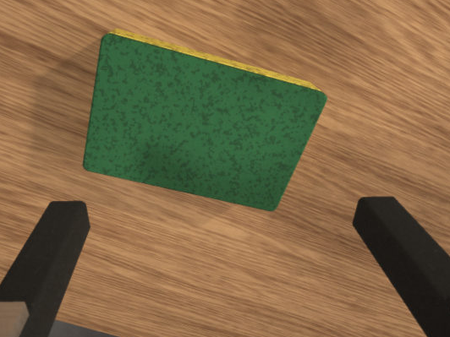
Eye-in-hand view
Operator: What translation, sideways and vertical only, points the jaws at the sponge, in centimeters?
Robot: Needs 0.6 centimetres left and 0.3 centimetres up to point at the sponge.
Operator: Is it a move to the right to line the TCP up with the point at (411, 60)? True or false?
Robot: True
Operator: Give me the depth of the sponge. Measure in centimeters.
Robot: I'd say 17.5 centimetres.
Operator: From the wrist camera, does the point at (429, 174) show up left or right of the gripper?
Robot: Right, that's it.
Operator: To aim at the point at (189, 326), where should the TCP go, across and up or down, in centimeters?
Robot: The move is 1.0 centimetres left and 18.7 centimetres down.
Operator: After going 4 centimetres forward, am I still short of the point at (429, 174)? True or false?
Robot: True
